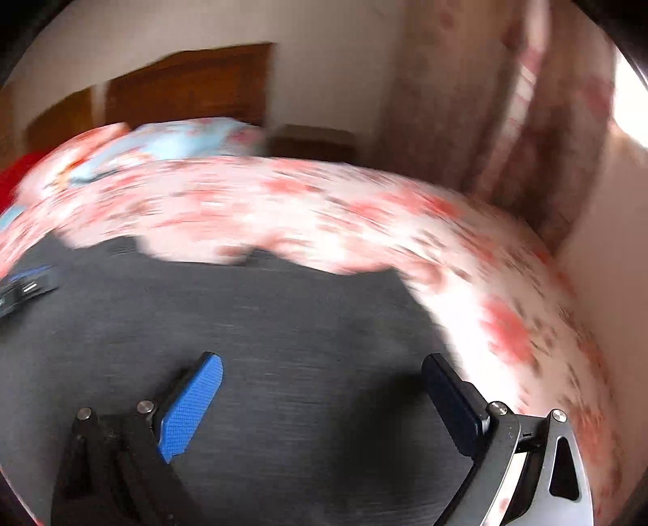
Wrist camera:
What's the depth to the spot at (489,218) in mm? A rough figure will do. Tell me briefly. I'd say 348 mm.
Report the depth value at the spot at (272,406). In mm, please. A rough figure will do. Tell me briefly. Roughly 104 mm.
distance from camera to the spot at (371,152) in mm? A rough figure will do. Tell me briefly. Estimated at 1464 mm.
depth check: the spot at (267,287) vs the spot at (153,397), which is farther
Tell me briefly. The spot at (267,287) lies farther out.
